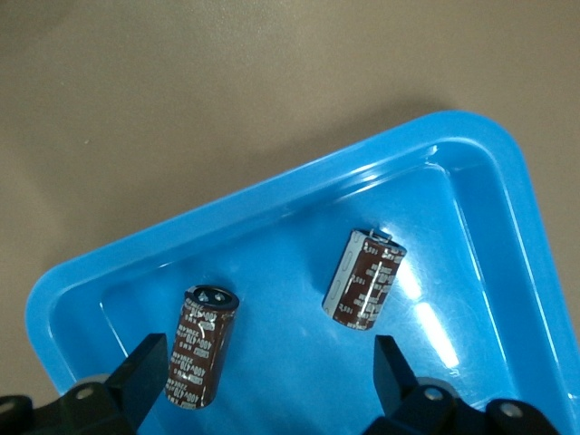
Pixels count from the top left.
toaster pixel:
No toaster visible
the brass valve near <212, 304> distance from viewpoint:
Brass valve not found
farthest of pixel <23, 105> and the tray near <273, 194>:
Pixel <23, 105>
